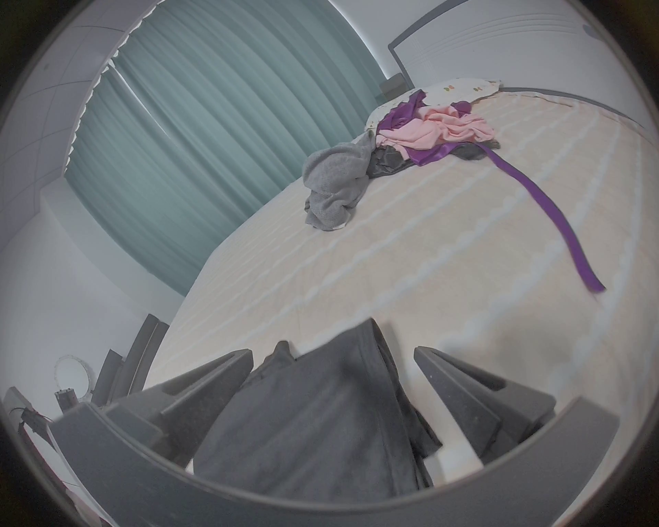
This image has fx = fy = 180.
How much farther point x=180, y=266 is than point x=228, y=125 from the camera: 0.724 meters.
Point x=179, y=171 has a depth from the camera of 1.189 meters.
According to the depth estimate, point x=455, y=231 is 0.175 meters from the camera.
